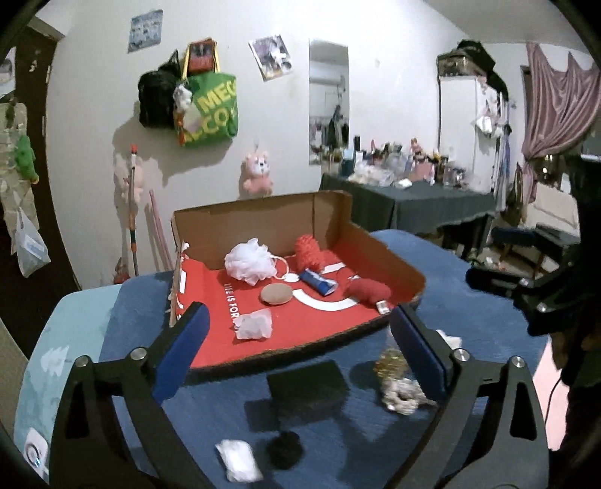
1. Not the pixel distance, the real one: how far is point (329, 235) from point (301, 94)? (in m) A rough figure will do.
Roughly 1.10 metres in a straight line.
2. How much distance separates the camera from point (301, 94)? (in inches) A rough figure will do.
About 47 inches.
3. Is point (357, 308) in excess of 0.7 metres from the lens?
No.
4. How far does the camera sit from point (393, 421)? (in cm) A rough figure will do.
Looks like 18 centimetres.
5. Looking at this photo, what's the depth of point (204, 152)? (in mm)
Around 1144 millimetres.
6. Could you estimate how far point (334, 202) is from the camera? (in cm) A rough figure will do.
Looks like 50 centimetres.
